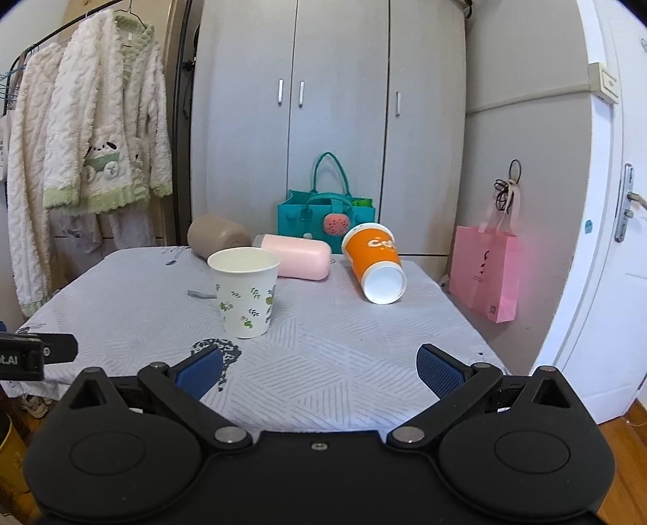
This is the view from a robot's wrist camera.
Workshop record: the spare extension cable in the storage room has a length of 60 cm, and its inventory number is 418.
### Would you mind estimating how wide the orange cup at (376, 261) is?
7.0 cm

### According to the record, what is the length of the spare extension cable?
The spare extension cable has a length of 60 cm.

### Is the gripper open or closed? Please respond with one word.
Open

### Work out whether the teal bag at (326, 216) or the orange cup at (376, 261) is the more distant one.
The teal bag

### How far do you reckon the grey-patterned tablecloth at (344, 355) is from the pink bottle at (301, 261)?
18.3 cm

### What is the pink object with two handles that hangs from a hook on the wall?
It is a pink bag.

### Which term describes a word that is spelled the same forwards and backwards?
A palindrome

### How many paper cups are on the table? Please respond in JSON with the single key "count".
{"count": 2}

